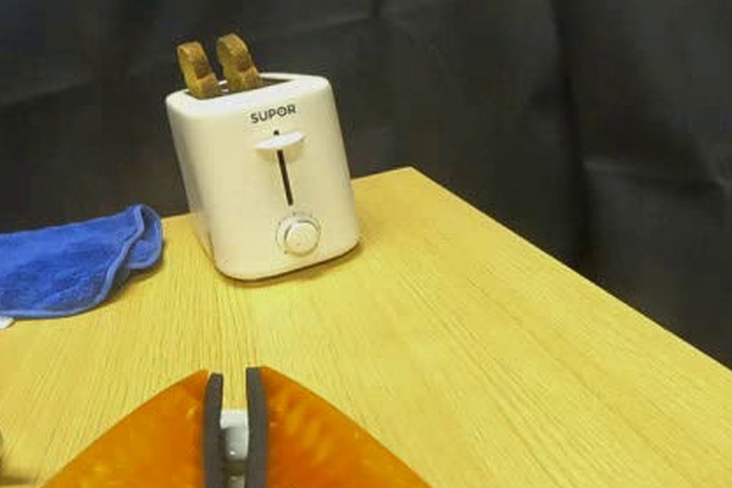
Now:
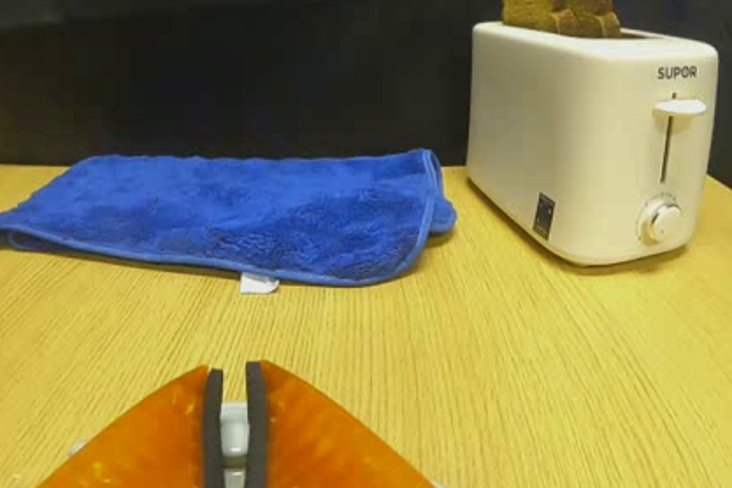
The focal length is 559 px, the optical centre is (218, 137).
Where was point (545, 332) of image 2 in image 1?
[190, 335]
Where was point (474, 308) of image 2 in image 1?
[146, 323]
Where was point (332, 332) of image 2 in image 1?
[36, 352]
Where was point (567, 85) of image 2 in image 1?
[190, 141]
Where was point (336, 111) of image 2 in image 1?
[82, 182]
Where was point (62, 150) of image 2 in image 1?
out of view
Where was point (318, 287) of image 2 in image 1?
[39, 319]
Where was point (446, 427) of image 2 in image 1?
[85, 404]
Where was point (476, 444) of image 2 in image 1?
[100, 414]
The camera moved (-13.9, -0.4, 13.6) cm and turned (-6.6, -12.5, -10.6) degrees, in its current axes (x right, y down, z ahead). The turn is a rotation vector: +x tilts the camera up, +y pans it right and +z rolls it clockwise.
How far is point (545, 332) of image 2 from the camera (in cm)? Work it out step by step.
In image 1: (190, 335)
Lens distortion: too large to triangulate
Depth by eye: about 25.0 cm
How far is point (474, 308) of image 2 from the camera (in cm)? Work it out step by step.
In image 1: (146, 323)
Lens distortion: too large to triangulate
Depth by eye: about 28.9 cm
